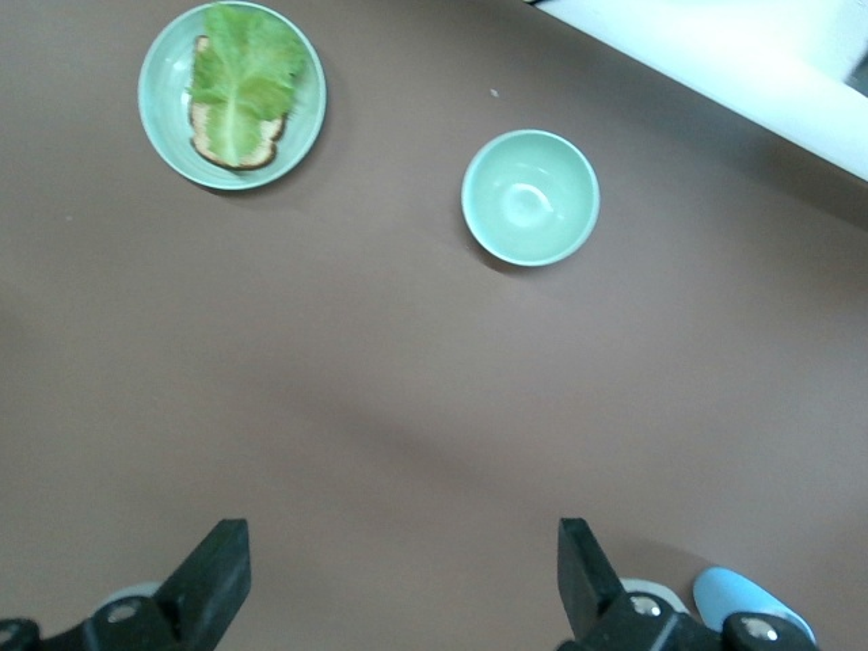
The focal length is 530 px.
Does the green bowl @ (x=532, y=189) measure less than 0.06 m from side to side?
A: Yes B: No
Answer:
B: No
What distance is the green bowl @ (x=532, y=189) from the camera at?
A: 0.89 m B: 0.22 m C: 0.35 m D: 0.56 m
Answer:
D: 0.56 m
